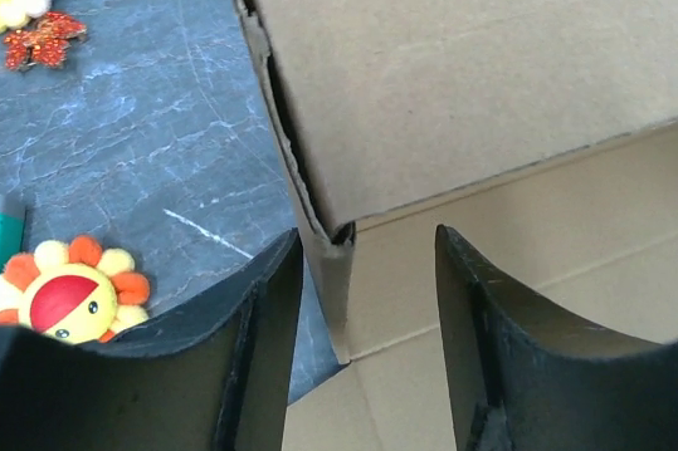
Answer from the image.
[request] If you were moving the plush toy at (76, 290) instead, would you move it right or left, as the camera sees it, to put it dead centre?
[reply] Right
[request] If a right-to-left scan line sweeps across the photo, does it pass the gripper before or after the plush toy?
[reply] Before
